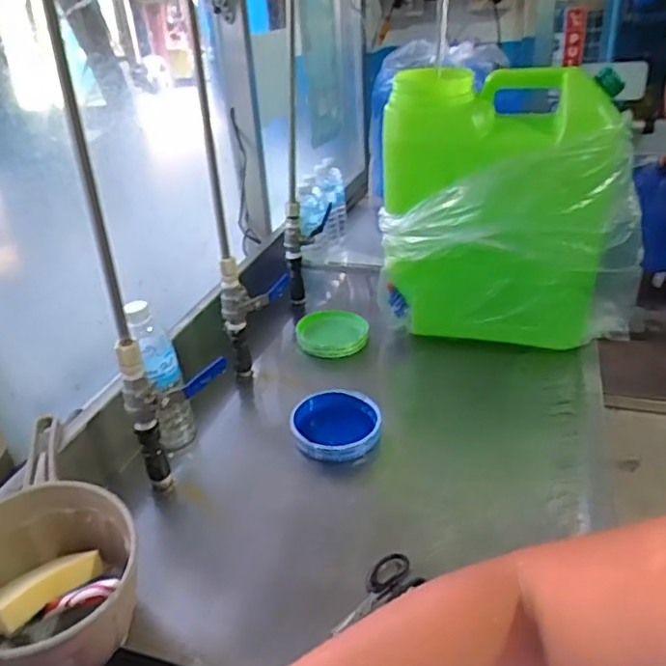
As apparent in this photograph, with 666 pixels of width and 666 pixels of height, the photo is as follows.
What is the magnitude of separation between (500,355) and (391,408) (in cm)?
21.6

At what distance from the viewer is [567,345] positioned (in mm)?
966

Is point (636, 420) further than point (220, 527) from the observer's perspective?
Yes

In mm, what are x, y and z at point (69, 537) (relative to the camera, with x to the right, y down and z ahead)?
(-277, 214, 634)

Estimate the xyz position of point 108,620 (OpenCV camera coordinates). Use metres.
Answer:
(-0.198, 0.253, 0.533)

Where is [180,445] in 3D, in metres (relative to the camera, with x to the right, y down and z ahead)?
(-0.207, 0.152, 0.816)

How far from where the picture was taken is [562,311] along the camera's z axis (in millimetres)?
928

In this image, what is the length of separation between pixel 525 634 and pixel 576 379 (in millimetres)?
639

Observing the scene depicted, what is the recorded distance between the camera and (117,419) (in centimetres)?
75.2

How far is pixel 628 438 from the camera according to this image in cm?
200.4

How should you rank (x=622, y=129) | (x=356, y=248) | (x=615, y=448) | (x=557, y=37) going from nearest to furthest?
(x=622, y=129) → (x=356, y=248) → (x=615, y=448) → (x=557, y=37)

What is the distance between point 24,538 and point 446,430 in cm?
54.0

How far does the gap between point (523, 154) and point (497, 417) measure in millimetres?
367

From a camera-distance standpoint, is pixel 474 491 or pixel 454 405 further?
pixel 454 405

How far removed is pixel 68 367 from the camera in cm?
82.7

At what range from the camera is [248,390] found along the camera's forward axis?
955 mm

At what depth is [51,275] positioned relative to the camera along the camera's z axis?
0.789 meters

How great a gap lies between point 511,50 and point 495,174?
45.70 inches

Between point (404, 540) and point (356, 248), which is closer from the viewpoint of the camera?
point (404, 540)

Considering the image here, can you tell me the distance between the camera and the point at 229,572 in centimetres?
66.7

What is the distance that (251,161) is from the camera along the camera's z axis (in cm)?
116.7

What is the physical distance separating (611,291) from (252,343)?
73.4 centimetres

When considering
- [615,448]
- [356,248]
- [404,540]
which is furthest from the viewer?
[615,448]
